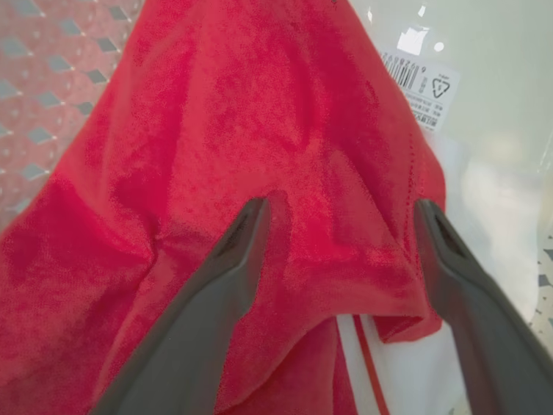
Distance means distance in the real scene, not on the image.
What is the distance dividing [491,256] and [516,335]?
0.393 ft

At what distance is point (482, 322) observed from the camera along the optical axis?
0.210 feet

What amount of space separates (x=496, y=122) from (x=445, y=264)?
120mm

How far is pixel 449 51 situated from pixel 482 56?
16 millimetres

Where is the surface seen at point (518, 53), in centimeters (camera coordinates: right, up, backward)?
(11.5, 7.4, -15.3)

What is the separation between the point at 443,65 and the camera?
0.160 metres

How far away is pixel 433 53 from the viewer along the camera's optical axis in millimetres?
160

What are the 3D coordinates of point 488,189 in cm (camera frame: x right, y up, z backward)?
(10.3, 0.9, -16.2)

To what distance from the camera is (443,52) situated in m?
0.159

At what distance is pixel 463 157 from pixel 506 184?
2.6cm

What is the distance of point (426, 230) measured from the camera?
0.284 feet

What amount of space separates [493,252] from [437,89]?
84mm

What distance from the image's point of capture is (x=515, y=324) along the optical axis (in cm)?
6.1

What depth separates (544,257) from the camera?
162 mm

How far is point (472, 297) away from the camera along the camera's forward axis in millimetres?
68

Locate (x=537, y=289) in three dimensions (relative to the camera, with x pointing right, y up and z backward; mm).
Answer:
(128, -41, -159)

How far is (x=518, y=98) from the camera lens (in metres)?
0.155
